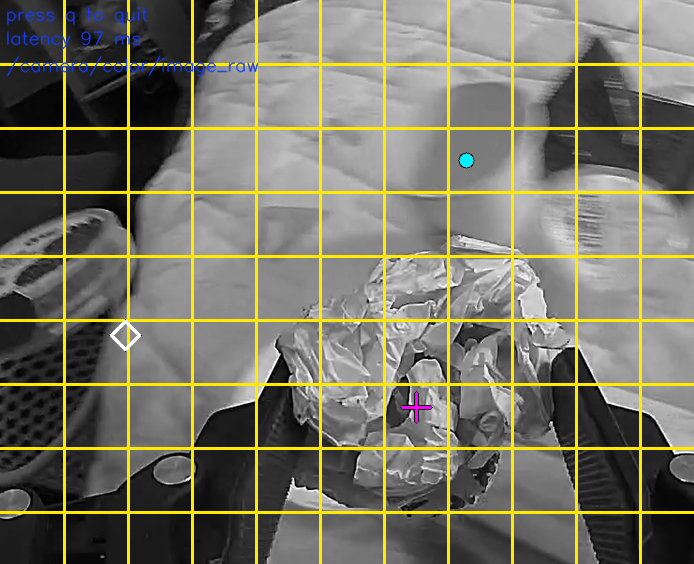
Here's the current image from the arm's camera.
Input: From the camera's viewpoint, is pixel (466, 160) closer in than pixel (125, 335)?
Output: yes
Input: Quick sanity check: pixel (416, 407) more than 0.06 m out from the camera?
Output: yes
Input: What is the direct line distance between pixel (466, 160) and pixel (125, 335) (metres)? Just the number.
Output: 0.230
